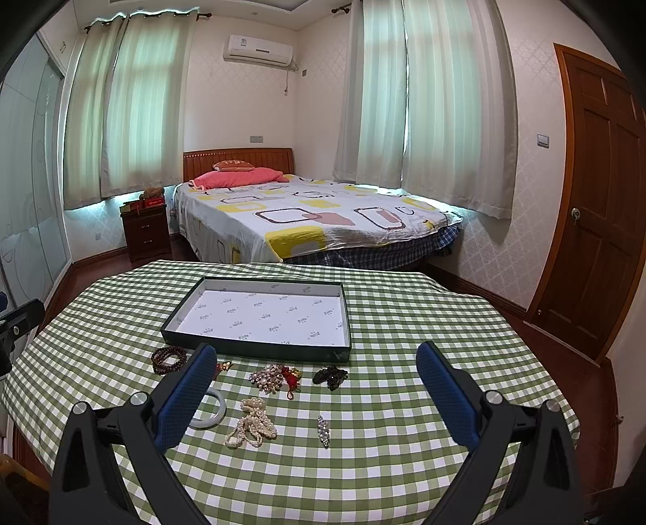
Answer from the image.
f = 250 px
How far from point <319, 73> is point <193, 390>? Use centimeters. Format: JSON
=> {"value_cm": 317.9}
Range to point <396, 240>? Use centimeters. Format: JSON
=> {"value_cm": 111.7}
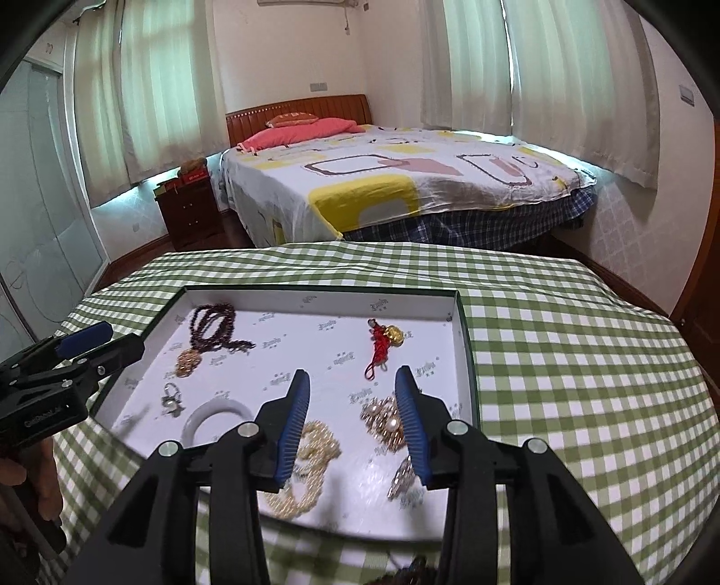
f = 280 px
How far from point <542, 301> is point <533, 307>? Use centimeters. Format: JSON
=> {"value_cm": 1.9}
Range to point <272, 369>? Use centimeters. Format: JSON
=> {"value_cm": 24.3}
